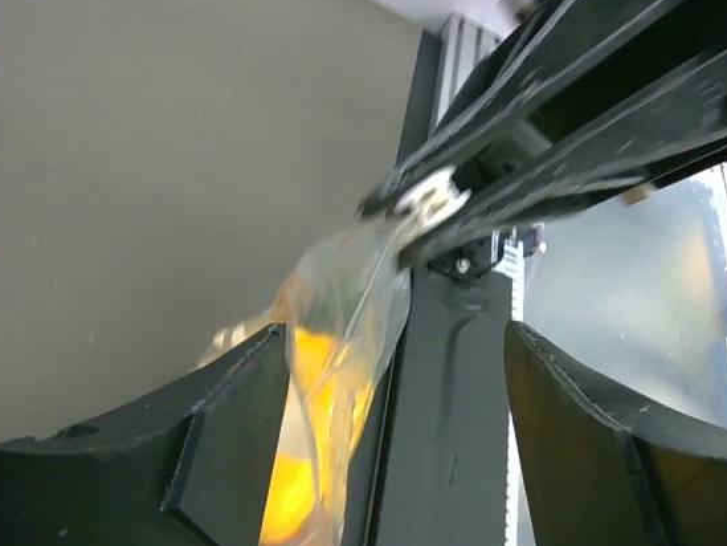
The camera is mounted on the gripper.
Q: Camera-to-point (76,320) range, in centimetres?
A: 36.5 cm.
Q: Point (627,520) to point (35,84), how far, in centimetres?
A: 49.5 cm.
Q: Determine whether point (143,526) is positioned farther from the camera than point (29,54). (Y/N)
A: N.
